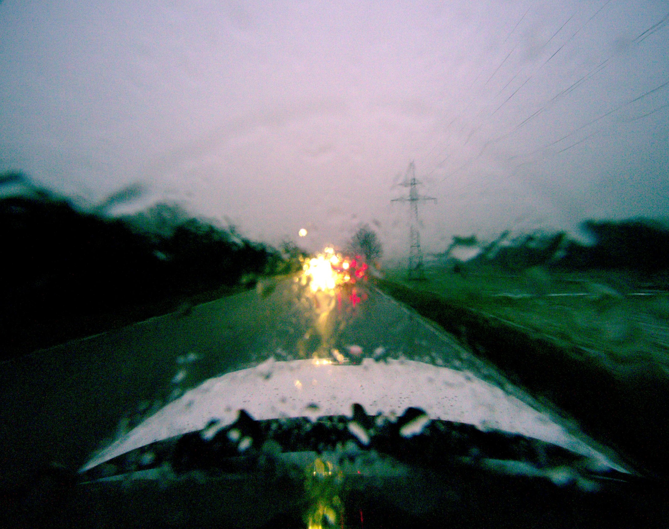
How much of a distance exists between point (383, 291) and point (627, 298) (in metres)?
34.2

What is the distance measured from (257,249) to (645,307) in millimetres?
40484

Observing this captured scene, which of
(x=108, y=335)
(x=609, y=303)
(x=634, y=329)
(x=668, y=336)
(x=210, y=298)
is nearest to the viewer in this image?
(x=108, y=335)

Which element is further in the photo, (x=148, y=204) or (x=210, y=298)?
(x=148, y=204)

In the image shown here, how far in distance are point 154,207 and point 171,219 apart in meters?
1.43

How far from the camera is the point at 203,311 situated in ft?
28.6

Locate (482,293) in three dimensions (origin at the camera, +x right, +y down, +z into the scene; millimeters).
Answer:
(20799, 4324, 36296)

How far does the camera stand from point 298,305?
9.46 metres

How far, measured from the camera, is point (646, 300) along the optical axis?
1090 inches

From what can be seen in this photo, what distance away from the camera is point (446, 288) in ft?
143

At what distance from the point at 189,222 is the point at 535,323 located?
86.2ft

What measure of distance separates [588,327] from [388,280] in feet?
45.2

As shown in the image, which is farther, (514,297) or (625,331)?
(514,297)

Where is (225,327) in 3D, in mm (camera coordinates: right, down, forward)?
(-2887, 1599, 6342)

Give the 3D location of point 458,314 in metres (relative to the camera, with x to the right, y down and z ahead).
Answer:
(3.25, 1.39, 6.83)

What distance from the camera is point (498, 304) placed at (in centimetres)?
2660

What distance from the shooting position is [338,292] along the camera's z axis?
18.8 metres

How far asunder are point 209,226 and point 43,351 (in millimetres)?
18386

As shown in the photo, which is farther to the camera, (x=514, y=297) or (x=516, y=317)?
(x=514, y=297)

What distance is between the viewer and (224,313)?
799 cm

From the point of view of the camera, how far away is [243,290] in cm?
1494

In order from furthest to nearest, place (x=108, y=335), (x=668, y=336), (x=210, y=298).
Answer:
(x=668, y=336) > (x=210, y=298) > (x=108, y=335)

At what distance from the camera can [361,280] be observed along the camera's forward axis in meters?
18.7
